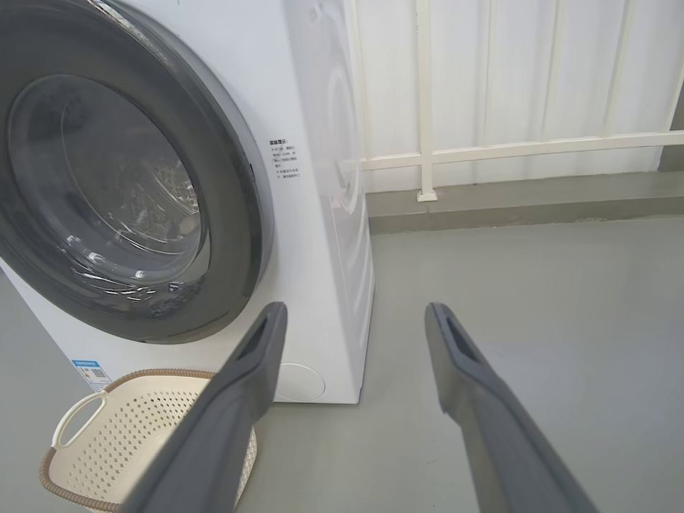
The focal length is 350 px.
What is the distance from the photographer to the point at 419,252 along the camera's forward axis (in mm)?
974

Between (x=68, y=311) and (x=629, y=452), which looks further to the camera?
(x=68, y=311)

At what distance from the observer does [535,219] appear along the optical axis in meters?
0.964

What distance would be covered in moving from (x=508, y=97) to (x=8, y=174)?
3.445 feet

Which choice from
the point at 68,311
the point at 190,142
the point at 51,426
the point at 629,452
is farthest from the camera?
the point at 51,426

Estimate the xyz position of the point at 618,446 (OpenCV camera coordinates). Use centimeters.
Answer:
(38.9, 26.7, 47.1)

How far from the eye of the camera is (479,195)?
3.326 ft

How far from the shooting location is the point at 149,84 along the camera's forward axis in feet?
1.108

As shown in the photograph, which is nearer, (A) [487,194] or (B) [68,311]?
(B) [68,311]

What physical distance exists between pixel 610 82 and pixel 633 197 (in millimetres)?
310

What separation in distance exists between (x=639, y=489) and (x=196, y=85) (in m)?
0.697

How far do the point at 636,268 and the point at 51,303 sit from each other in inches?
47.16

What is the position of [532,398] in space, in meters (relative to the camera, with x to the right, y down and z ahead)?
(0.309, 0.230, 0.556)

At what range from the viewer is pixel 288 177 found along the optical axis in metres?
0.401

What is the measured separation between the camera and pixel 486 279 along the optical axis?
0.839 meters

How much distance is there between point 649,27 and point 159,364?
1350 millimetres

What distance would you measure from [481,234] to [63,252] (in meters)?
0.963

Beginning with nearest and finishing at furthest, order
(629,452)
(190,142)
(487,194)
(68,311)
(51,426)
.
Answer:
(190,142) → (629,452) → (68,311) → (51,426) → (487,194)

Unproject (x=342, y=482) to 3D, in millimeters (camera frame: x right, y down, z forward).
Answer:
(1, 325, 499)

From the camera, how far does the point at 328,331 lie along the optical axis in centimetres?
50.7

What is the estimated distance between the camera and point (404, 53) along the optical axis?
84.0cm

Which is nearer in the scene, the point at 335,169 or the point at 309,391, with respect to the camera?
the point at 335,169

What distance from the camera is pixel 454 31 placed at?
82.5 cm
